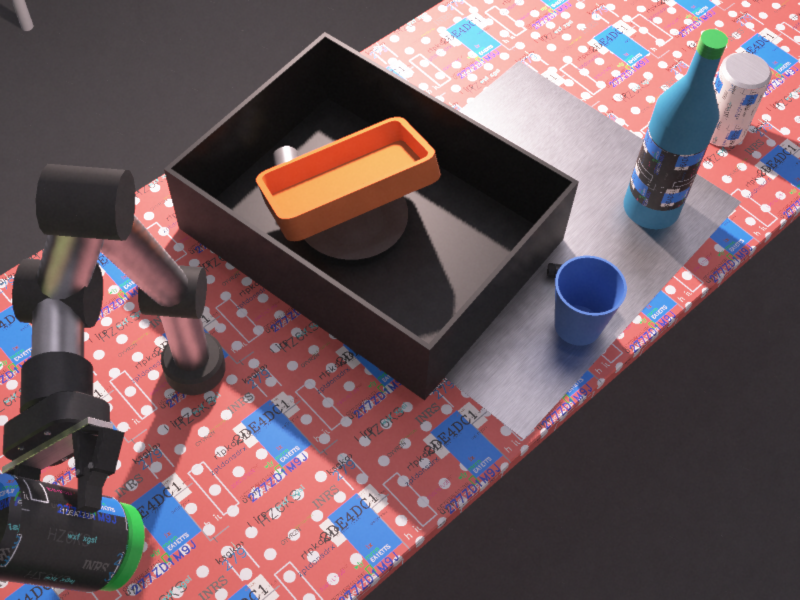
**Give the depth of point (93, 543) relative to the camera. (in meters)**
0.78 meters

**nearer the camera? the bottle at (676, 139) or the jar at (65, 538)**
The jar

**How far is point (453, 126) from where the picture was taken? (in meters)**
1.36 meters

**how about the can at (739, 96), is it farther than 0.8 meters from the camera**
Yes

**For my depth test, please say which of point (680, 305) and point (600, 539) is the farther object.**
Point (600, 539)

